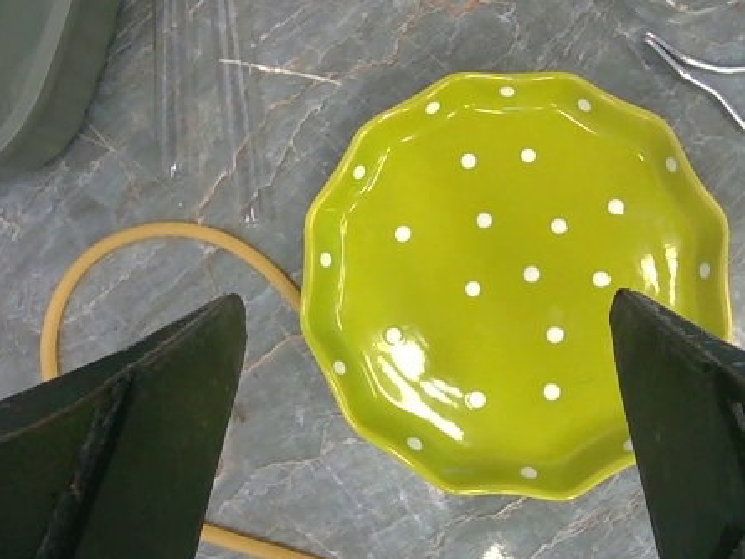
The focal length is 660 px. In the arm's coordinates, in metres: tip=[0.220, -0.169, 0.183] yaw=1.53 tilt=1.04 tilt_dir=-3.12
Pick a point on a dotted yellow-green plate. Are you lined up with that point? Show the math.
Dotted yellow-green plate: pixel (479, 226)
Spot straight below the gripper: (471, 323)
Gap right in the image ≈ 0.005 m
Gap up in the image ≈ 0.046 m
Image right, in the arm's axes = (cos(yaw), sin(yaw)) = (cos(1.53), sin(1.53)) = (0.041, 0.999)
Image up, in the arm's axes = (-sin(yaw), cos(yaw)) = (-0.999, 0.041)
Move = gap right × image right + gap up × image up = 0.005 × (0.041, 0.999) + 0.046 × (-0.999, 0.041) = (-0.046, 0.007) m
Target = tip + move = (0.220, -0.169) + (-0.046, 0.007) = (0.174, -0.162) m
Length of the move = √((-0.046)² + 0.007²) = 0.047 m
Lined up (within 0.02 m)? 0.047 ≥ 0.02, so no
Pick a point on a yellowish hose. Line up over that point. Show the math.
Yellowish hose: pixel (226, 538)
Spot straight below the gripper: (471, 323)
Gap right in the image ≈ -0.122 m
Gap up in the image ≈ -0.103 m
Image right, in the arm's axes = (cos(yaw), sin(yaw)) = (cos(1.53), sin(1.53)) = (0.041, 0.999)
Image up, in the arm's axes = (-sin(yaw), cos(yaw)) = (-0.999, 0.041)
Move = gap right × image right + gap up × image up = -0.122 × (0.041, 0.999) + (-0.103) × (-0.999, 0.041) = (0.098, -0.126) m
Target = tip + move = (0.220, -0.169) + (0.098, -0.126) = (0.318, -0.295) m
Length of the move = √(0.098² + (-0.126)²) = 0.160 m
Lined up already (within 0.02 m)? 0.160 ≥ 0.02, so no
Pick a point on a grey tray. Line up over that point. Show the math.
Grey tray: pixel (25, 39)
Spot straight below the gripper: (471, 323)
Gap right in the image ≈ -0.246 m
Gap up in the image ≈ 0.159 m
Image right, in the arm's axes = (cos(yaw), sin(yaw)) = (cos(1.53), sin(1.53)) = (0.041, 0.999)
Image up, in the arm's axes = (-sin(yaw), cos(yaw)) = (-0.999, 0.041)
Move = gap right × image right + gap up × image up = -0.246 × (0.041, 0.999) + 0.159 × (-0.999, 0.041) = (-0.169, -0.239) m
Target = tip + move = (0.220, -0.169) + (-0.169, -0.239) = (0.051, -0.408) m
Length of the move = √((-0.169)² + (-0.239)²) = 0.293 m
Lined up already (within 0.02 m)? 0.293 ≥ 0.02, so no
